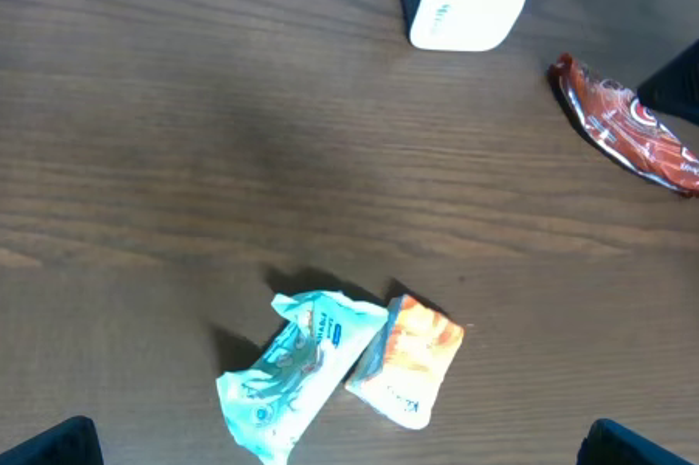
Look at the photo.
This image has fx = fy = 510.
[request] How much jaw opening does the snack packet seen at (403,366) require?
[reply] 51 mm.
[request] How far does the teal packet seen at (273,394) lie from the point of view of this shot?
[reply] 296 mm.
[request] I'd like the real length of the snack packet seen at (403,366), please.
[reply] 75 mm.
[request] Camera distance of the snack packet seen at (403,366)?
[reply] 320 mm.
